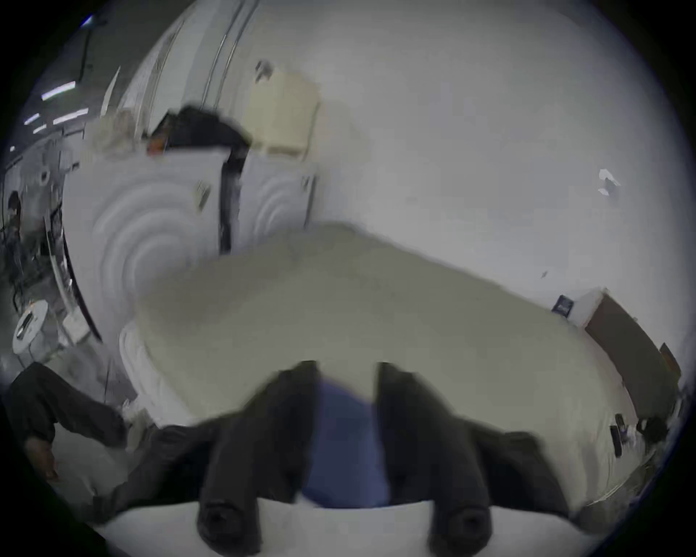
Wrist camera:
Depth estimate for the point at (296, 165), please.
94.0 centimeters

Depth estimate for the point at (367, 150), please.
105.9 centimeters

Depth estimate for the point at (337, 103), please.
98.4 centimeters

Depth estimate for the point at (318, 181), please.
125.3 centimeters

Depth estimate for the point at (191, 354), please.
29.6 centimeters

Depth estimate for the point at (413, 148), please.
96.2 centimeters

